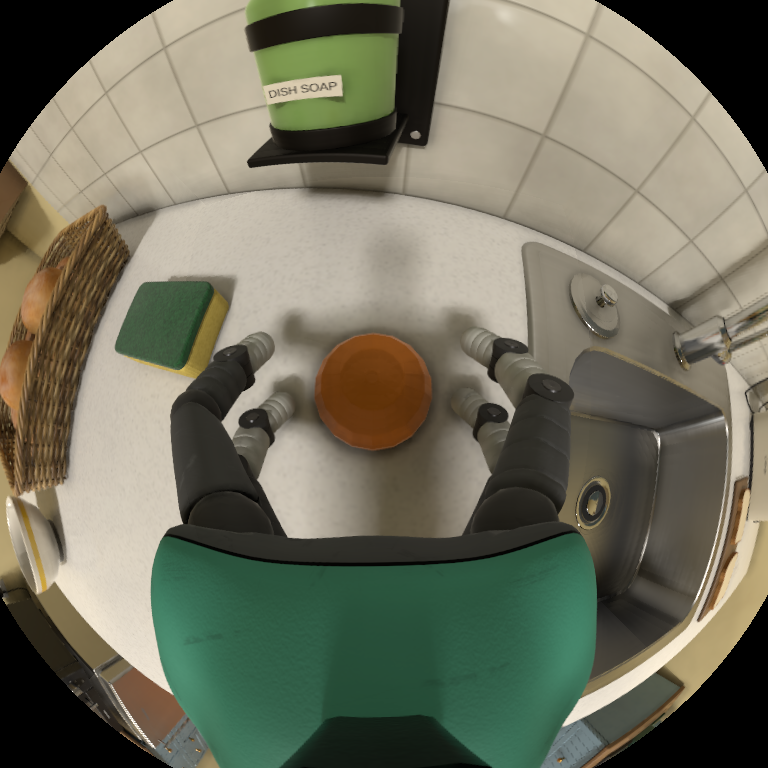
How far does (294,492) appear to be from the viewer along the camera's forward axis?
0.15 metres

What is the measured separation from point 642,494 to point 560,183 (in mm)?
542

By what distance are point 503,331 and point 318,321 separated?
131 millimetres

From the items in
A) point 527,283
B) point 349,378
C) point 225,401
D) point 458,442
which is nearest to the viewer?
point 225,401

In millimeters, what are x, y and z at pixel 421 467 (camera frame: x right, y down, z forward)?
(23, 50, 153)

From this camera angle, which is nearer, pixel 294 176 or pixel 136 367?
pixel 136 367

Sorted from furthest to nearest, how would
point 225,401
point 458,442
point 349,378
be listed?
point 458,442 > point 349,378 > point 225,401

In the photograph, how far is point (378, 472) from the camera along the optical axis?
0.497 ft

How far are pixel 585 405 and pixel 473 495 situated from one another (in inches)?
11.15

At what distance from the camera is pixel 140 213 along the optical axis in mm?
212

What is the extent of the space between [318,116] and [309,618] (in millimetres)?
172

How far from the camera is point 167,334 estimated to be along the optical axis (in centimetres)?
13.6

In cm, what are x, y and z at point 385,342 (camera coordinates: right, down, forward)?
(0.1, -2.2, 14.0)

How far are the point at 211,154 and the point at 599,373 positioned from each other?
18.14 inches

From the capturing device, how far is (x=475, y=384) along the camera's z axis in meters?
0.17

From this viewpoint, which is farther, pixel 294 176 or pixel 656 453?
pixel 656 453

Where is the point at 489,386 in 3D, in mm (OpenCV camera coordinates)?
(70, 2, 165)

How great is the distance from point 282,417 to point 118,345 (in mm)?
166

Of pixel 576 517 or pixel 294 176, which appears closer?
pixel 294 176

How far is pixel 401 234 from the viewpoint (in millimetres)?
194

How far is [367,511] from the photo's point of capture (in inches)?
5.74

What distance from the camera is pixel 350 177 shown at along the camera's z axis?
0.19 meters

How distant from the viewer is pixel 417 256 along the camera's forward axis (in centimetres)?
18.8
